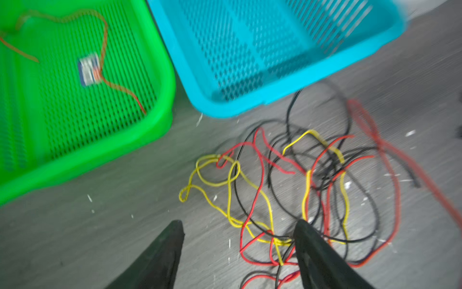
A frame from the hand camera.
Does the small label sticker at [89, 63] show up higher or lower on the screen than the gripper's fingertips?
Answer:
In the frame, the small label sticker at [89, 63] appears higher than the gripper's fingertips.
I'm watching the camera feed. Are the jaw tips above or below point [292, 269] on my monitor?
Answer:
The jaw tips appear above point [292, 269] in the image.
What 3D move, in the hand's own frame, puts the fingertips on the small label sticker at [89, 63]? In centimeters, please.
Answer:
Move the gripper 24.6 cm left, 7.2 cm up and 23.3 cm forward.
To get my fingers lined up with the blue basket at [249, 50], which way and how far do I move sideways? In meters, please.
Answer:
From here, 0.025 m right.
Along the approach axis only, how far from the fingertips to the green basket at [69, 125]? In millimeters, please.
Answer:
Looks like 163 mm.
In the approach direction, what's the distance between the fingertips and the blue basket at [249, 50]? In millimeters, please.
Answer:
The blue basket at [249, 50] is 259 mm ahead.
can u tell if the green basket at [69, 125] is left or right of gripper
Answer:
Left, judging by the image.
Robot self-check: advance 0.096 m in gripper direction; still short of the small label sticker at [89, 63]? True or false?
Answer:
True.
